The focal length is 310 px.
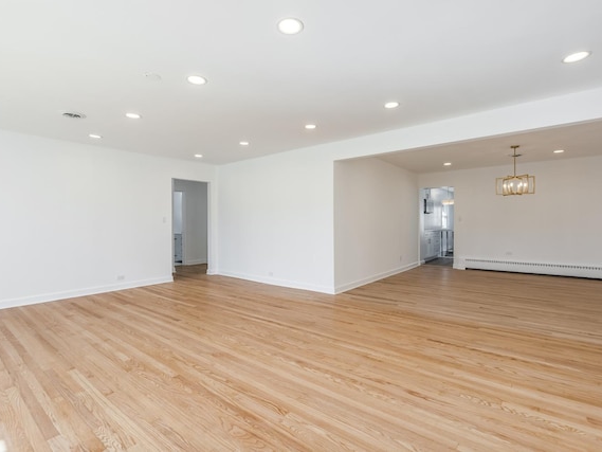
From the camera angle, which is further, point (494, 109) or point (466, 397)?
point (494, 109)

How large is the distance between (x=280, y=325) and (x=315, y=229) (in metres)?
2.15

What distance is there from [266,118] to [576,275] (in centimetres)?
744

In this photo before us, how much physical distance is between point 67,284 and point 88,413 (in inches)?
158

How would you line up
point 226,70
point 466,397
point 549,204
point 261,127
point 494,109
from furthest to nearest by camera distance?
point 549,204, point 261,127, point 494,109, point 226,70, point 466,397

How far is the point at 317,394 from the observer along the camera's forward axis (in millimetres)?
2222

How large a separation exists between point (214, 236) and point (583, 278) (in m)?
8.12

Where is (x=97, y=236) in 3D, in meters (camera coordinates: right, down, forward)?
(-3.54, 0.19, 5.52)

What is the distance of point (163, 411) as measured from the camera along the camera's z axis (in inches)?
80.3

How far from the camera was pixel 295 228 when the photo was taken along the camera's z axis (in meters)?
5.82

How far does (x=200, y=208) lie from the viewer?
9.23 meters

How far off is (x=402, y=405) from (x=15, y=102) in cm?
481

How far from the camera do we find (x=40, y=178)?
494 cm

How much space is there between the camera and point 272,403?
2.11 m

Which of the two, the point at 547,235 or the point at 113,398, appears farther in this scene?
the point at 547,235

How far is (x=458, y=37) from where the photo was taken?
2.22 meters

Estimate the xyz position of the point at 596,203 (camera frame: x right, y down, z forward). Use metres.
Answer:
(6.29, -0.47, 6.53)

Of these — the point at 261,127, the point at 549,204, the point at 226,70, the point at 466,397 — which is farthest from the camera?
the point at 549,204

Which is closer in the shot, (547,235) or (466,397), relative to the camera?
(466,397)

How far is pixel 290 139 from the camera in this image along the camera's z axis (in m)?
4.99

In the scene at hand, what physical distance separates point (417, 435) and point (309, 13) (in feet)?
8.61

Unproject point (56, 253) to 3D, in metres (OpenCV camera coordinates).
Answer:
(-3.91, 0.44, 5.08)

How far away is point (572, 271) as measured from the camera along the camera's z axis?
674 cm
